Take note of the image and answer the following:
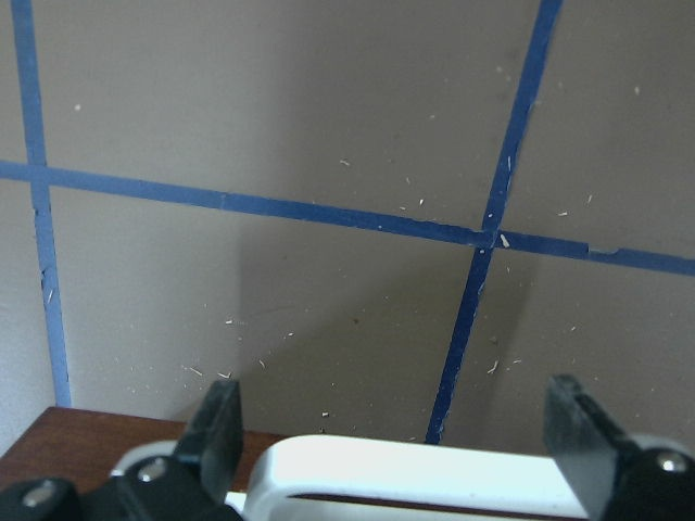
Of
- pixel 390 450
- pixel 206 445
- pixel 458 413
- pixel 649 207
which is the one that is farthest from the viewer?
pixel 458 413

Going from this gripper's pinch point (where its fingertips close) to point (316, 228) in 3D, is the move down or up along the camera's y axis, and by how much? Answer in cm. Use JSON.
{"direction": "up", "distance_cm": 5.5}

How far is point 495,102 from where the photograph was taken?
24.4 cm

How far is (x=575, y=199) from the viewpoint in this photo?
0.261m

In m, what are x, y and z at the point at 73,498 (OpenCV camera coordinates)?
(-0.054, 0.046, 0.096)

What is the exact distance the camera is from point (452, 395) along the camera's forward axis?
312mm

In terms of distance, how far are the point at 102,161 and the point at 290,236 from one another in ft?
0.341

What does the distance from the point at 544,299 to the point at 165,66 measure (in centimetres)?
23.2

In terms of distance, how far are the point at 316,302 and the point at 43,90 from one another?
0.575 feet

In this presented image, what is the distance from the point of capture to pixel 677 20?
22.6 centimetres

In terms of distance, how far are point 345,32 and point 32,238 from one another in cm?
20.5

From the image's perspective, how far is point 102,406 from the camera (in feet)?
1.072

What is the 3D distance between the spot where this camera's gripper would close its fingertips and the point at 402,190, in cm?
12.8

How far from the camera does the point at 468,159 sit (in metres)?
0.255

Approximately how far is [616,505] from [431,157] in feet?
0.652

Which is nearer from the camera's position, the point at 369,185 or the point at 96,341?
the point at 369,185

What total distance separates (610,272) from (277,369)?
0.199 meters

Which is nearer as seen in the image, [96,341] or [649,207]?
[649,207]

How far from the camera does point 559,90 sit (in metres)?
0.241

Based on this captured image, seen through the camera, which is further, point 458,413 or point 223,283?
point 458,413

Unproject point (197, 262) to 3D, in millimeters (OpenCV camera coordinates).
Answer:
(-89, 2, 284)

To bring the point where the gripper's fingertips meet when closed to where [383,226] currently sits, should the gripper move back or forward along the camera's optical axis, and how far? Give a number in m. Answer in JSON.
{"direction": "forward", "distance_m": 0.112}

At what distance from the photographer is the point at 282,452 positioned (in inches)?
6.52

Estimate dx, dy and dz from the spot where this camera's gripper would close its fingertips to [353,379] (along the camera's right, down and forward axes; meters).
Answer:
(-0.013, 0.035, 0.151)

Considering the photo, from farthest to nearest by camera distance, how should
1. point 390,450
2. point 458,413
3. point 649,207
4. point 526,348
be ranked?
point 458,413 > point 526,348 > point 649,207 > point 390,450

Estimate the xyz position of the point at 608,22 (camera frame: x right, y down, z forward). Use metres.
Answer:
(0.114, -0.107, 0.228)

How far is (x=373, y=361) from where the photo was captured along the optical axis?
1.000ft
